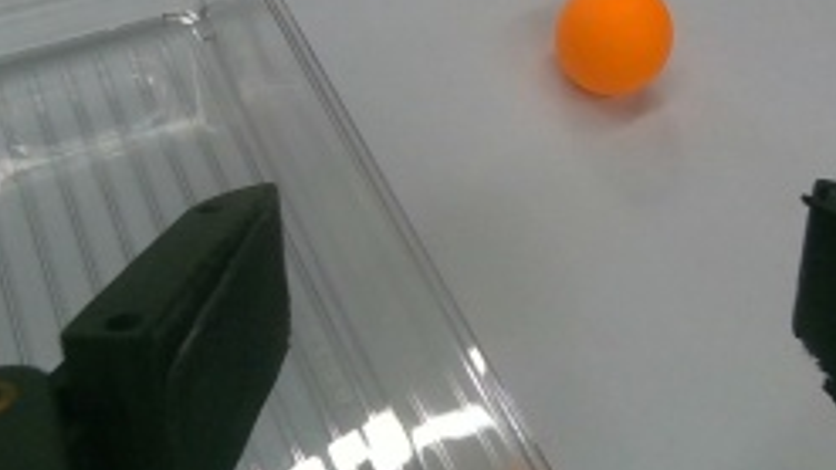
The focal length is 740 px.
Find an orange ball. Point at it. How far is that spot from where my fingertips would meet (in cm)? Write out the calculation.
Where the fingertips would meet: pixel (533, 231), depth: about 11.4 cm
Orange ball: pixel (617, 25), depth: about 23.6 cm
Forward = object depth - fingertip depth = 23.6 - 11.4 = 12.2 cm
Right of the fingertips: about 3.8 cm
Down from the fingertips: about -5.8 cm
Distance = sqrt(forward^2 + right^2 + down^2) = sqrt(12.2^2 + 3.8^2 + (-5.8)^2) = 14.0 cm
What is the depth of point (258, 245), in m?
0.085
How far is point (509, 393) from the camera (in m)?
0.197
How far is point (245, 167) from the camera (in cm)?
22.3
